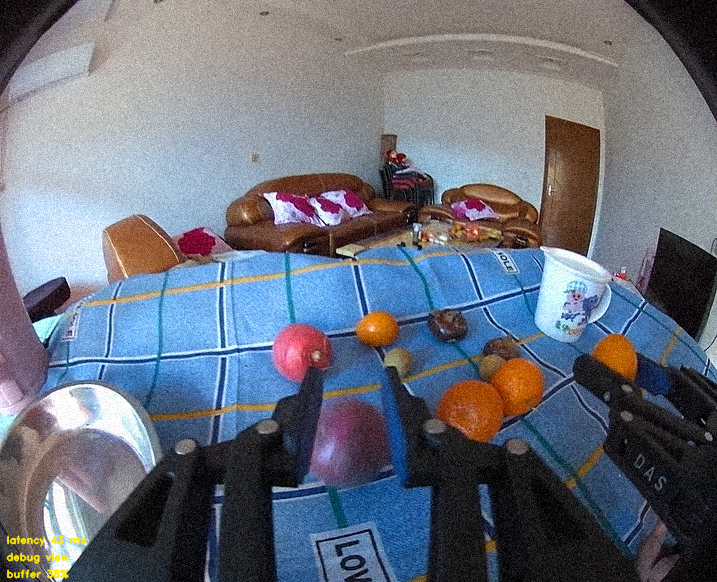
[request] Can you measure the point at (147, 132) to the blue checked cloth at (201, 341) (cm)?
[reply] Straight-line distance, the point at (147, 132) to the blue checked cloth at (201, 341): 238.2 cm.
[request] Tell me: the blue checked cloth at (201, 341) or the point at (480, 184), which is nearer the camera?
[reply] Of the blue checked cloth at (201, 341) and the point at (480, 184), the one in front from the camera's view is the blue checked cloth at (201, 341).
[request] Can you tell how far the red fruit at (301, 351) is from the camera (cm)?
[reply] The depth of the red fruit at (301, 351) is 20.8 cm.
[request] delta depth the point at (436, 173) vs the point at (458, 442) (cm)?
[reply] In this image, the point at (436, 173) is behind the point at (458, 442) by roughly 363.9 cm.
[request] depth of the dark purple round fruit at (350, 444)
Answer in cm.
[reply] From the look of it, the dark purple round fruit at (350, 444) is 11.5 cm from the camera.
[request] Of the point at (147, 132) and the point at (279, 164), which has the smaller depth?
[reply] From the camera's viewpoint, the closer of the point at (147, 132) and the point at (279, 164) is the point at (147, 132).
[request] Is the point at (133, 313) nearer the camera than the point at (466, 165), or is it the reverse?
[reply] Looking at the point at (133, 313) and the point at (466, 165), the camera sits closer to the point at (133, 313).
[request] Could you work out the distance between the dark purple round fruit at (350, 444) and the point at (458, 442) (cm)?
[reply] In the real scene, the dark purple round fruit at (350, 444) and the point at (458, 442) are separated by 6.1 cm, point to point.
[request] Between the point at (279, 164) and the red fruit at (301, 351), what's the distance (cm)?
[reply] The distance separating the point at (279, 164) and the red fruit at (301, 351) is roughly 297.0 cm.
